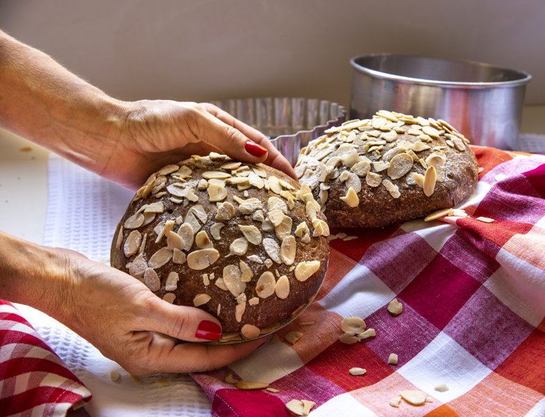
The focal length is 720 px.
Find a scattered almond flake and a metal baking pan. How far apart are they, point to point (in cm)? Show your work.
Scattered almond flake: pixel (251, 385), depth ≈ 53.8 cm
Metal baking pan: pixel (287, 119), depth ≈ 103.5 cm
Difference across the image ≈ 26.2 cm
Depth difference = 103.5 − 53.8 = 49.7 cm
Straight-line distance = √(difference across the image² + depth difference²) = √(26.2² + 49.7²) = 56.2 cm
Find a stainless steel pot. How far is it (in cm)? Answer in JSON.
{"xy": [443, 94], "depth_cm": 79.4}
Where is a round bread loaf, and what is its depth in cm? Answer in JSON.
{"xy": [226, 242], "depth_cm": 54.0}
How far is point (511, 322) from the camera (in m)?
0.560
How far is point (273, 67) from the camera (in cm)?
102.7
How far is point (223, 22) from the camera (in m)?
0.979
